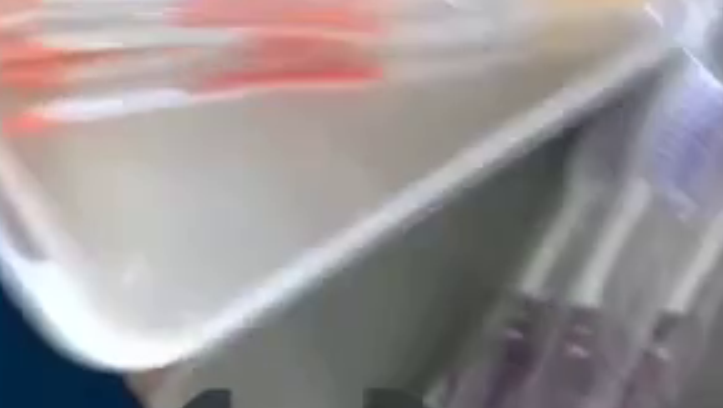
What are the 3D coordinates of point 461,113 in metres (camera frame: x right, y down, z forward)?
(0.028, -0.026, 0.254)

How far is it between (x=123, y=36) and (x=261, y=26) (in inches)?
1.54

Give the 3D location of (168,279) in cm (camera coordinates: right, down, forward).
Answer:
(-6.3, 2.4, 25.8)

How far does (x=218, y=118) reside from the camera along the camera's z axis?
256mm

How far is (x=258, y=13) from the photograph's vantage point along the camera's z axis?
0.23 m

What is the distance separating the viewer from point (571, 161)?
0.26 m

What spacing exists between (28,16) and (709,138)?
0.599 ft

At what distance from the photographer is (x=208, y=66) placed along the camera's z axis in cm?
23.5

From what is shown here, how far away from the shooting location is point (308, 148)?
0.27m

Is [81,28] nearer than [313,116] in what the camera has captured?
Yes

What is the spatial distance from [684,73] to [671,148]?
18mm

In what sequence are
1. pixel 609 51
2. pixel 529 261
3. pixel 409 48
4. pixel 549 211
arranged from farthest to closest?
pixel 549 211 → pixel 529 261 → pixel 409 48 → pixel 609 51

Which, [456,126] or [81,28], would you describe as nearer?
[81,28]

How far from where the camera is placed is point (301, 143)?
26.6 centimetres

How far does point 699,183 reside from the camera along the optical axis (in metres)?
0.21

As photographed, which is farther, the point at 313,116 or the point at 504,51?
the point at 313,116

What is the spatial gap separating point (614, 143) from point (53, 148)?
16.5cm

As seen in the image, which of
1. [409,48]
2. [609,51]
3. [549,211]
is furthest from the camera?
[549,211]

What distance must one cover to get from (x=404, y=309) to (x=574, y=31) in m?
0.10

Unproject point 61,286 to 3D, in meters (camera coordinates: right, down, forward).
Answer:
(-0.073, 0.020, 0.188)

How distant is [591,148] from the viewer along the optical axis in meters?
0.24

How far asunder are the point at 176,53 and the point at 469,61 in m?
0.08

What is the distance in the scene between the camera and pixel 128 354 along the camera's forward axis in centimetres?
18.3
